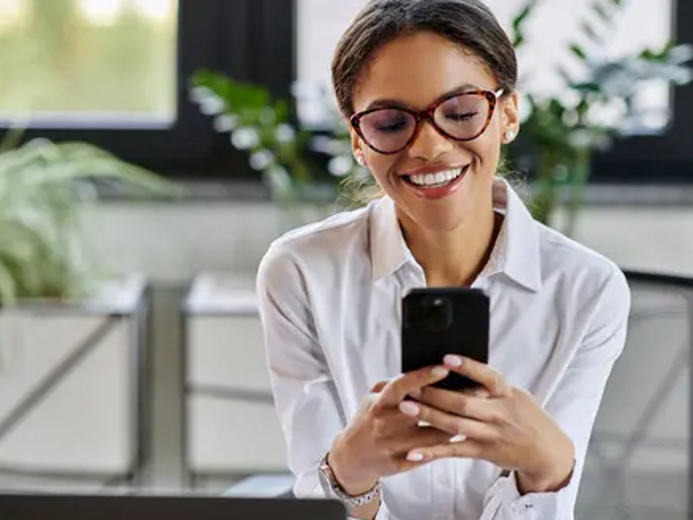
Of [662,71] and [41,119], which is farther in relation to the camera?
[41,119]

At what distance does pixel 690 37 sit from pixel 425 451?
209 centimetres

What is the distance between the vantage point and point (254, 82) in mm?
3283

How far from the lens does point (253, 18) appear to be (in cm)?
327

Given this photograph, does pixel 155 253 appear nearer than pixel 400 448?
No

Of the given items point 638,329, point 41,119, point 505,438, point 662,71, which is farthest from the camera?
point 41,119

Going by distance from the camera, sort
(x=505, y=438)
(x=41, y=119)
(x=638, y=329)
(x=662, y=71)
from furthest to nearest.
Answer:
(x=41, y=119) → (x=662, y=71) → (x=638, y=329) → (x=505, y=438)

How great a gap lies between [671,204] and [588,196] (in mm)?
177

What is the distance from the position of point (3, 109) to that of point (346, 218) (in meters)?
1.84

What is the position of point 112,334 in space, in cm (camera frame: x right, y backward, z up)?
(-44, -286, -14)

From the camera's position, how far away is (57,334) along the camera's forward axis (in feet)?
9.36

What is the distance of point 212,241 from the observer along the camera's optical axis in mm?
3269

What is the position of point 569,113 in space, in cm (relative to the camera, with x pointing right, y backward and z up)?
(41, -287, 27)

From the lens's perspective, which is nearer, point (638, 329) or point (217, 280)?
point (638, 329)

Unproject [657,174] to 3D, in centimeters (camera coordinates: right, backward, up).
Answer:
(67, -332, 18)

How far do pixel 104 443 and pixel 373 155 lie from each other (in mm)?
1609

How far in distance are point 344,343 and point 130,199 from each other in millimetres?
1763

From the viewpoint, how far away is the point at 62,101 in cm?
329

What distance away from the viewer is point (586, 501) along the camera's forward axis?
182cm

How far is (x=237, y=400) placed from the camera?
9.63ft

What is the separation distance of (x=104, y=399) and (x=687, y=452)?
54.0 inches

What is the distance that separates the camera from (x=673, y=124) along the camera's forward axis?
3286 millimetres

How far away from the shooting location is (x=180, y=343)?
327 centimetres
